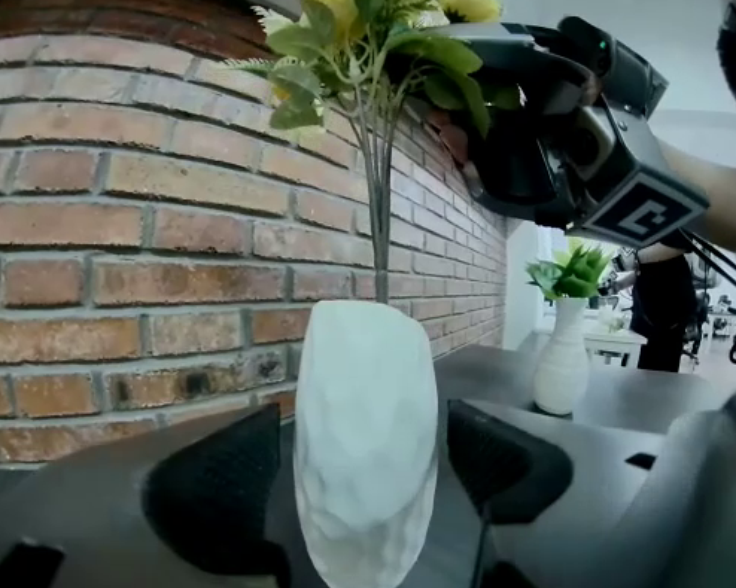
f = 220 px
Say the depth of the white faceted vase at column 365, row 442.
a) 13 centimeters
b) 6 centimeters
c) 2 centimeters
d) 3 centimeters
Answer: b
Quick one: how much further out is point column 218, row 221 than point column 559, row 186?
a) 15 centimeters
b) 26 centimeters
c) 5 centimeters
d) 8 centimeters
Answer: a
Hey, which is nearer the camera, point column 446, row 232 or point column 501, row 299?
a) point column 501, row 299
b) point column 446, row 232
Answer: b
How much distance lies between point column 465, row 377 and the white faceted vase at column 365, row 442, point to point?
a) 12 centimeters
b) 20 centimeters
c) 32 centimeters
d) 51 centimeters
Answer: d
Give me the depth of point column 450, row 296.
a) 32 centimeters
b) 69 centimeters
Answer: b
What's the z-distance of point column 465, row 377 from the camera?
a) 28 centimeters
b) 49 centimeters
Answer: b
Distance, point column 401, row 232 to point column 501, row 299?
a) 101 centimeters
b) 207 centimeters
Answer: a
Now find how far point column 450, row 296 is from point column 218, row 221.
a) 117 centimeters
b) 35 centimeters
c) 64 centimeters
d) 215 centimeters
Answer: c
